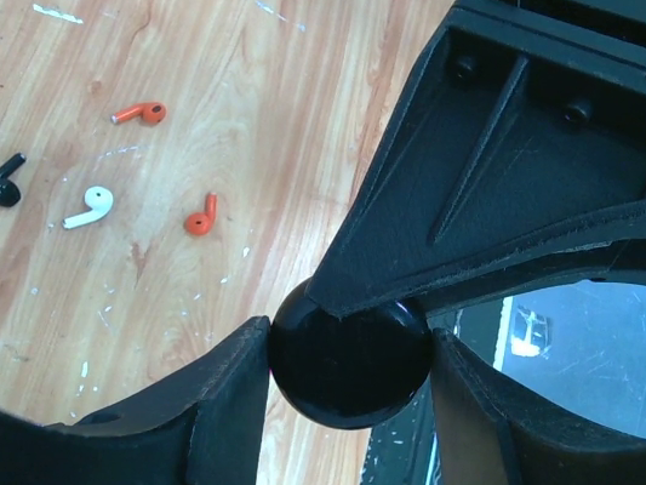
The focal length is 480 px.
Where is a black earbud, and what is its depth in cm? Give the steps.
Pixel: (3, 192)
Opposite edges: (1, 205), (7, 160)
Size in pixels = √((7 − 1)² + (205 − 160)²) = 45 px
True size ≈ 2.6 cm
Depth = focal length × true size ÷ size in pixels = 480 × 2.6 ÷ 45 = 27.7 cm
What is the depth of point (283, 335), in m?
0.13
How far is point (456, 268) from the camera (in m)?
0.12
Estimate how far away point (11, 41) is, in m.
0.28
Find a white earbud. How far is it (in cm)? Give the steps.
Pixel: (97, 198)
Opposite edges: (79, 225), (106, 189)
Size in pixels = √((106 − 79)² + (225 − 189)²) = 45 px
True size ≈ 2.7 cm
Depth = focal length × true size ÷ size in pixels = 480 × 2.7 ÷ 45 = 28.8 cm
